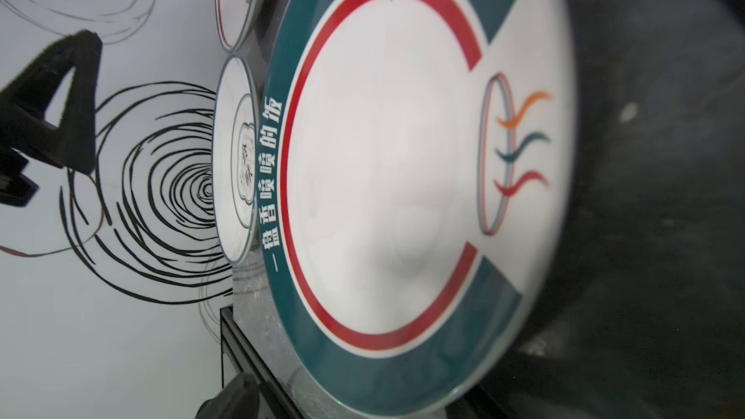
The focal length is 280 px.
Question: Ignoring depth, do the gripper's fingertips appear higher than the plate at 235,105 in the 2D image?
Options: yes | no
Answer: no

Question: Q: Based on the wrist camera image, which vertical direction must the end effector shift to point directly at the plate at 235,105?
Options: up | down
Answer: up

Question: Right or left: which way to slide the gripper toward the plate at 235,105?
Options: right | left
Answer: left

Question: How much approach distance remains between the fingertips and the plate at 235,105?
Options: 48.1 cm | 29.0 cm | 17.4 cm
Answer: 29.0 cm

